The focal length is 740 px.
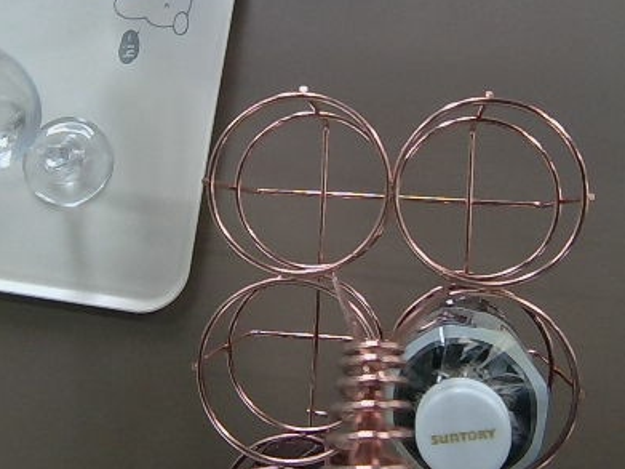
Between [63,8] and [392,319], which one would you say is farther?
[63,8]

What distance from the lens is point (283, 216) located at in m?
0.549

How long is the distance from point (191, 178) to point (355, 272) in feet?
0.465

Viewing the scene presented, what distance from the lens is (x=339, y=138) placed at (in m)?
0.553

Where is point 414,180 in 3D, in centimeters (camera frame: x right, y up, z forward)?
(7.5, 4.0, 54.4)

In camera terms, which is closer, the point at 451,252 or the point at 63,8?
the point at 451,252

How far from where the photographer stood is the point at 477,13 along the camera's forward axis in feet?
1.823

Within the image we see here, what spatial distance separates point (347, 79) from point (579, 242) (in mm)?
205

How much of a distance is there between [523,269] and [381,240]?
0.334ft

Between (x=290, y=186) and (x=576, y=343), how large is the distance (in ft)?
0.753

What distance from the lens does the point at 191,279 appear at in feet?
1.800

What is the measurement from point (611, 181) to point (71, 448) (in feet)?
1.414

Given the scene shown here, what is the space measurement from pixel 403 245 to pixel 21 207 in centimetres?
29.0

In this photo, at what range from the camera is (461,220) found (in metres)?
0.538

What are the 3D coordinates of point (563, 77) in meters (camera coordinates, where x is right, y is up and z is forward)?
(0.185, 0.116, 0.544)

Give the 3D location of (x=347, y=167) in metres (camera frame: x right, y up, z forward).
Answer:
(0.026, 0.050, 0.550)

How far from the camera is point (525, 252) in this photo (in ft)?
1.747

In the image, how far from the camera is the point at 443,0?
1.834 ft

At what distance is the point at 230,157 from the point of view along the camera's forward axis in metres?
0.558

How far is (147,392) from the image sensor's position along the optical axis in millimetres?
541
